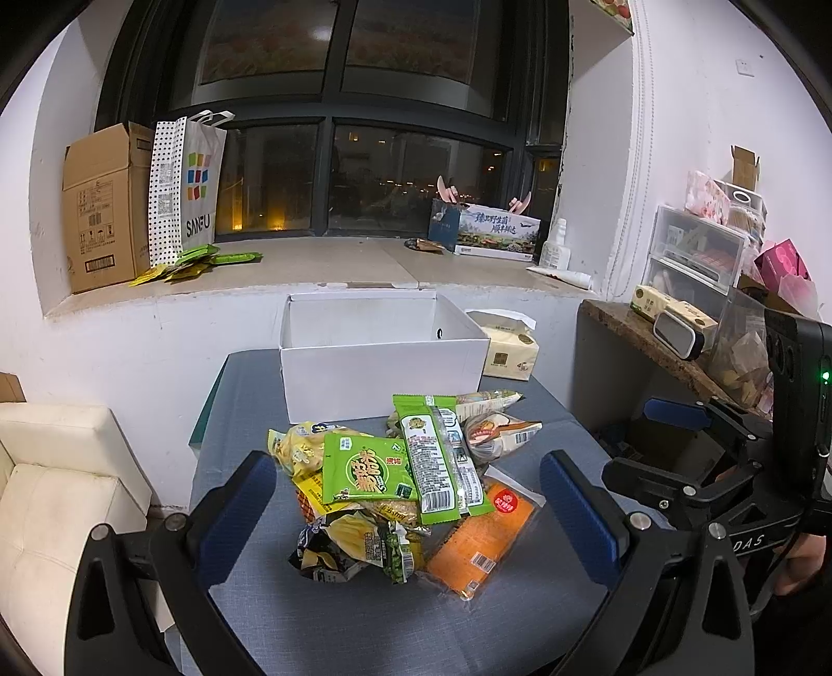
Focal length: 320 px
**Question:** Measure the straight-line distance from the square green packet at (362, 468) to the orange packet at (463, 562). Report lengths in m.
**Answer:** 0.136

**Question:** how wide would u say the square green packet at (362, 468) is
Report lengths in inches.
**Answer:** 3.4

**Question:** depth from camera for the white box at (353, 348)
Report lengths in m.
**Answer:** 0.385

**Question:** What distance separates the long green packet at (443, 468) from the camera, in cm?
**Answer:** 30.1

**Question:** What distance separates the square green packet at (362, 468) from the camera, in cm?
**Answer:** 30.0

